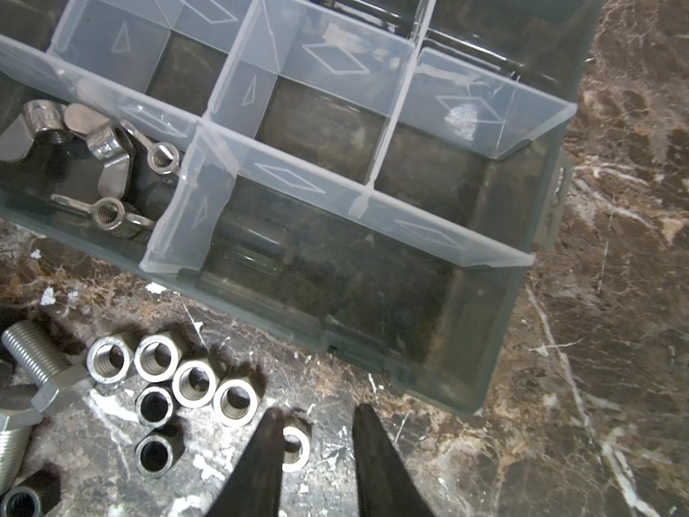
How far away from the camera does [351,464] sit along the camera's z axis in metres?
0.166

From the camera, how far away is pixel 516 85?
130mm

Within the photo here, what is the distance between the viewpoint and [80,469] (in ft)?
0.495

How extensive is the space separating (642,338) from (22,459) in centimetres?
35.9

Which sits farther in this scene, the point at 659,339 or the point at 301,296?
the point at 659,339

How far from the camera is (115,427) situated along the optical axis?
0.154 meters

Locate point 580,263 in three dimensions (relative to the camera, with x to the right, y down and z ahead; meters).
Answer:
(0.141, 0.003, 0.189)

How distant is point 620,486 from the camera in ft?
0.593

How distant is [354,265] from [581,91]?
0.180 metres

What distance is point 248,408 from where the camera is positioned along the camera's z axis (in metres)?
0.153

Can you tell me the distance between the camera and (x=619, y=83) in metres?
0.202

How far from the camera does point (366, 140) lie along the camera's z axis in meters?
0.180

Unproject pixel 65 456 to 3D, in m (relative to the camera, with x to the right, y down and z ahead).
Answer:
(-0.157, 0.104, 0.151)

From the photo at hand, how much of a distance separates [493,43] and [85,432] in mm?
324

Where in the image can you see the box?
(488, 358)

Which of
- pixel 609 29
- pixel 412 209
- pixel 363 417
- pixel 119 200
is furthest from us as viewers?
pixel 609 29

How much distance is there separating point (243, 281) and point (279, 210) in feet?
0.147

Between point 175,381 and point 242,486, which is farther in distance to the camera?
point 175,381
